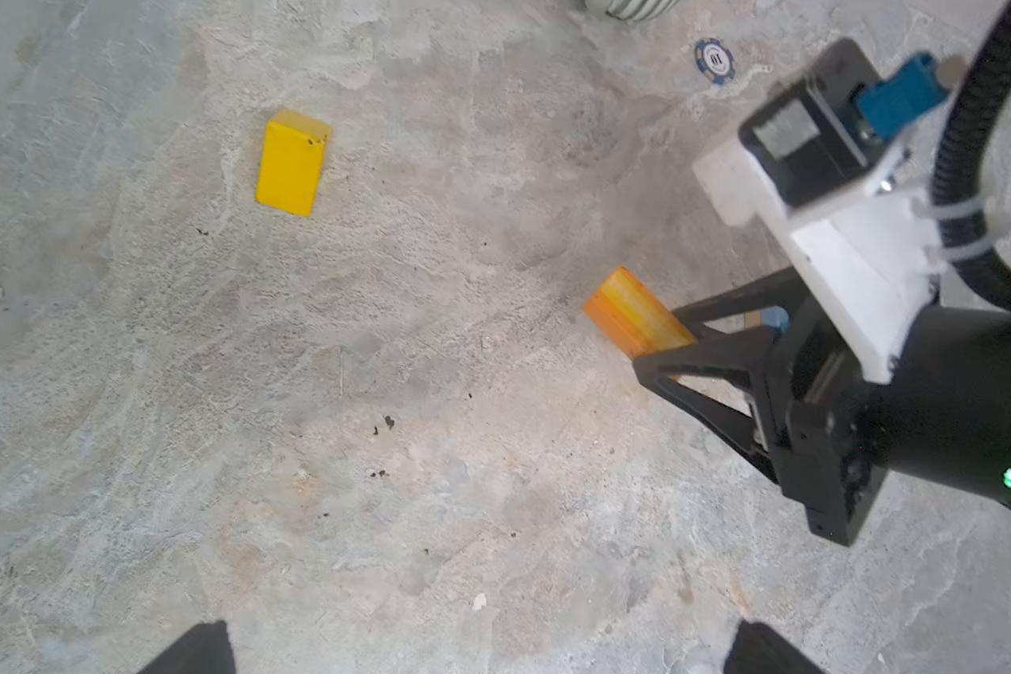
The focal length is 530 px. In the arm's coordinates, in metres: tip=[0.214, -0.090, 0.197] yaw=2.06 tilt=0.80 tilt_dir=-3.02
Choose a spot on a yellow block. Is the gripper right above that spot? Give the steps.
Yellow block: pixel (297, 135)
Spot straight below the gripper: (345, 556)
Offset right in the picture ≈ -0.039 m
Offset up in the picture ≈ 0.196 m
Picture right, in the arm's axes = (cos(yaw), sin(yaw)) = (cos(2.06), sin(2.06)) = (-0.470, 0.883)
Picture up, in the arm's axes = (-sin(yaw), cos(yaw)) = (-0.883, -0.470)
Move = offset right × picture right + offset up × picture up = -0.039 × (-0.470, 0.883) + 0.196 × (-0.883, -0.470) = (-0.155, -0.127) m
New position = tip + move = (0.214, -0.090) + (-0.155, -0.127) = (0.059, -0.217) m
Distance to move = √((-0.155)² + (-0.127)²) = 0.200 m
Lined up (within 0.02 m)? 0.200 ≥ 0.02, so no
